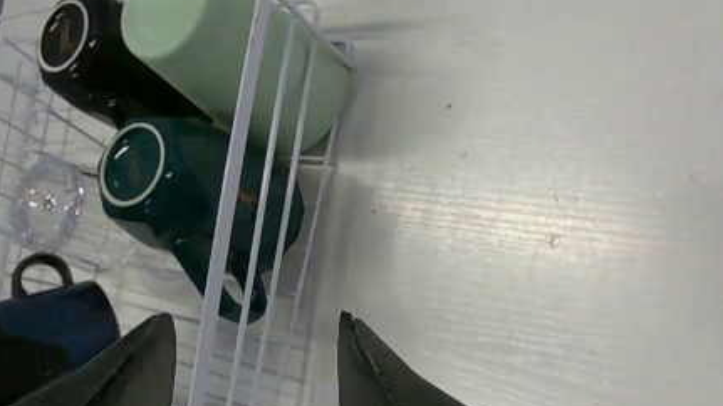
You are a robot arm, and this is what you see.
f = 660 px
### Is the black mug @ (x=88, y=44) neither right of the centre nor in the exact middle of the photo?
yes

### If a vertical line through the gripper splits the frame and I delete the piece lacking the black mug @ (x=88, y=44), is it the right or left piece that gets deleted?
right

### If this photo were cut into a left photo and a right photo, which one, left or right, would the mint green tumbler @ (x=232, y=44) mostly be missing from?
right

